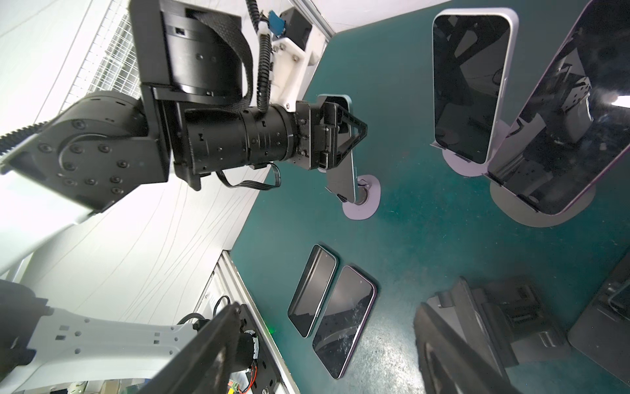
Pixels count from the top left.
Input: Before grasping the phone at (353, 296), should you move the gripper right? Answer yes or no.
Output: yes
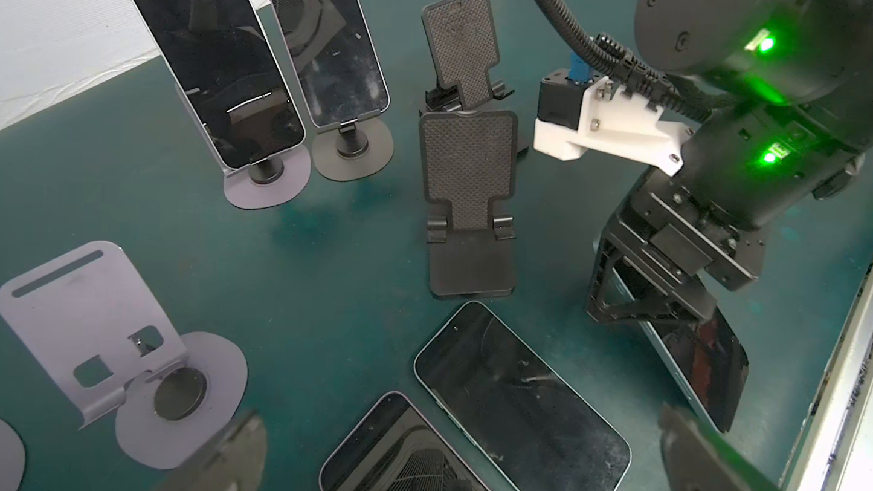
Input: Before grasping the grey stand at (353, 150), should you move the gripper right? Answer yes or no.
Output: no
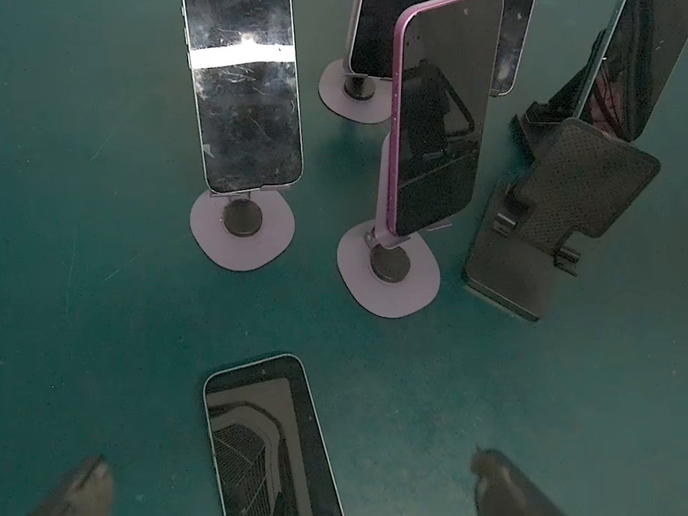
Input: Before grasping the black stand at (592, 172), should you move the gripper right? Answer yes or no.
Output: yes
